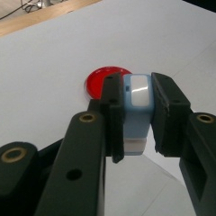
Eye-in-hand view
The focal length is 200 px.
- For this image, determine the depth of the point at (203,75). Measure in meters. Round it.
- 0.32 m.
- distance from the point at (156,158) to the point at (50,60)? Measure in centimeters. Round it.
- 24 cm.
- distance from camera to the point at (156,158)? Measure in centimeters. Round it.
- 22 cm.
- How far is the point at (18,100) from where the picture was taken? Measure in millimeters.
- 279 mm.
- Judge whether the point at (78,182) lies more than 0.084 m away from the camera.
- Nope.
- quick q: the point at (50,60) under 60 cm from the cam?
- Yep.
